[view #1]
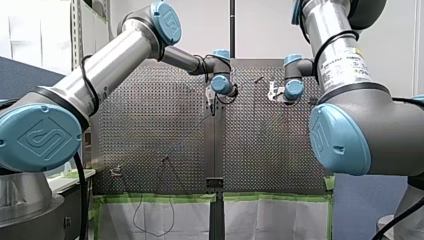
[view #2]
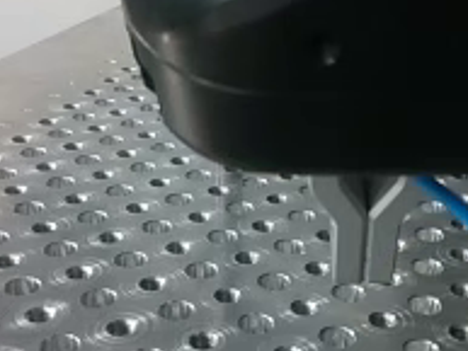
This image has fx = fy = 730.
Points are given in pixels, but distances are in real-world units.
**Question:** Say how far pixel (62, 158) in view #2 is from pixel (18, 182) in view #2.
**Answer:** 2.3 cm.

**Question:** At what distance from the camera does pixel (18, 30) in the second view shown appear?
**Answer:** 135.5 cm.

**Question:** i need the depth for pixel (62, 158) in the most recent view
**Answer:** 26.6 cm.

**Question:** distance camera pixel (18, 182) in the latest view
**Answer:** 24.7 cm.

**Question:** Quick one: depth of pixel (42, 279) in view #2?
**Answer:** 19.4 cm.

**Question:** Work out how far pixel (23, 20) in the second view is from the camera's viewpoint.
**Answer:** 134.5 cm.

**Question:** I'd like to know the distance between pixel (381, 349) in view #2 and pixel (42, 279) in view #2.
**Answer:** 8.8 cm.

